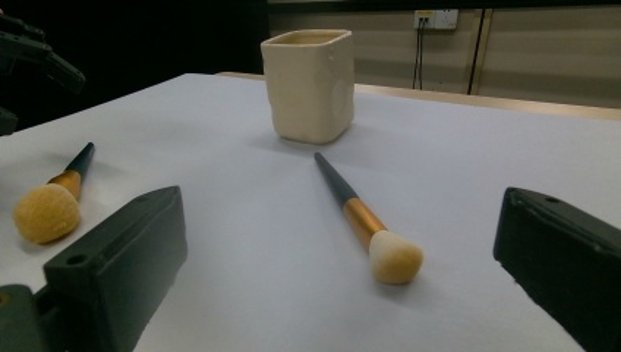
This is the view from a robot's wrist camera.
<question>As seen in the photo, which lies farther from the camera: the gold ferrule @ (365, 223) or the cup?</question>
<answer>cup</answer>
<question>To grasp the cup, what opening width is needed in metres? Digits only.</question>
<answer>0.10</answer>
<question>Depth to the makeup brush @ (46, 211), please. Use metres. Digits only.</question>
<answer>0.25</answer>
